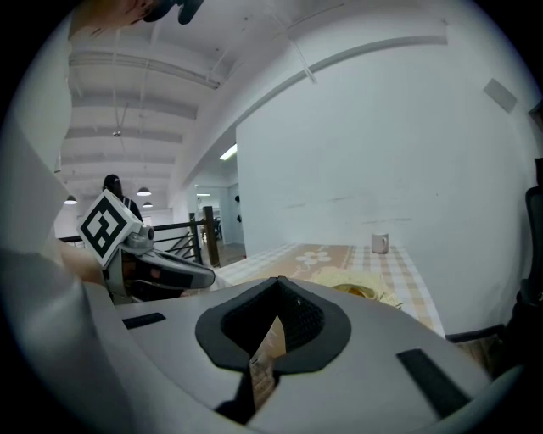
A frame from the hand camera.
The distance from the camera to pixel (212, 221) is 225.1 centimeters.
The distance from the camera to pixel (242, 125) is 128.9 centimeters.
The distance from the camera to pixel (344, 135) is 65.3 centimeters.
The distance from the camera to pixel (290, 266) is 55.2 centimeters.
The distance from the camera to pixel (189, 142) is 267.7 centimeters.
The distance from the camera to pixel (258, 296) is 7.8 centimeters.
